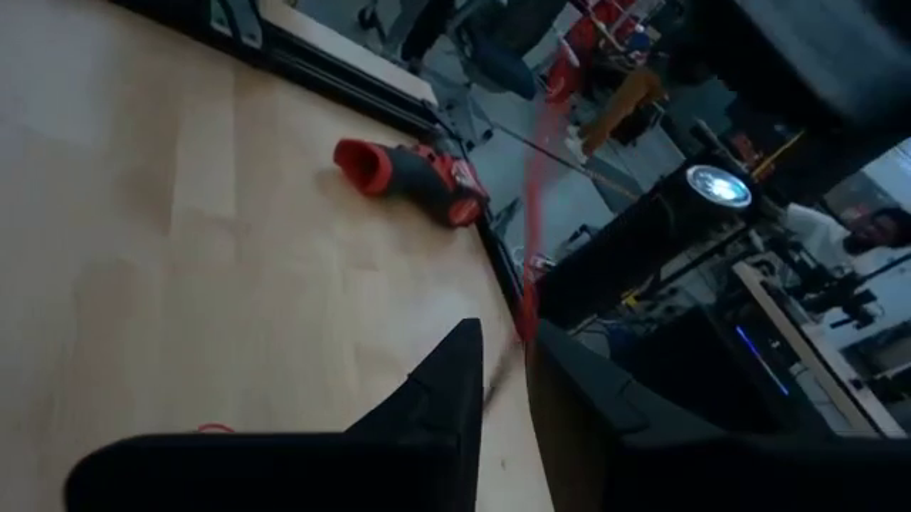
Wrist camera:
Q1. Tell me the gap between the fingertips and the drill near (413,179). Round it. Write numbers in words.
A1. forty centimetres

